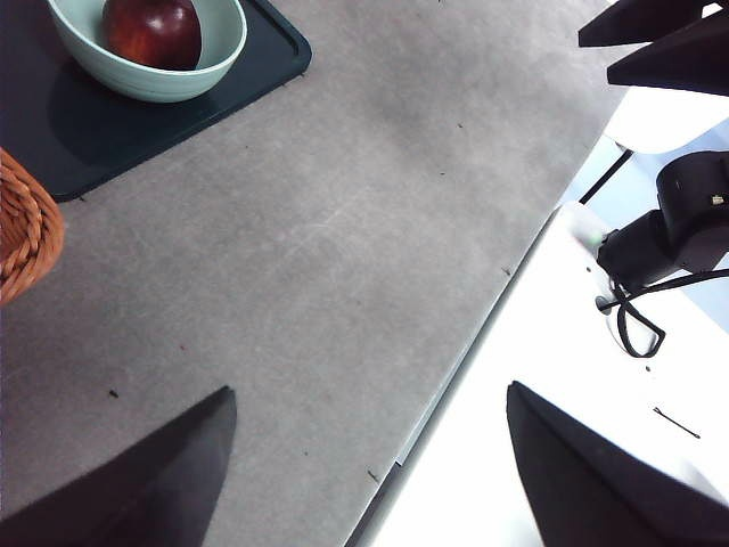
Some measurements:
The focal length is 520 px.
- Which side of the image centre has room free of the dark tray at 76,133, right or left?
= right
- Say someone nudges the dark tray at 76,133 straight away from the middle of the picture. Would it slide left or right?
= left
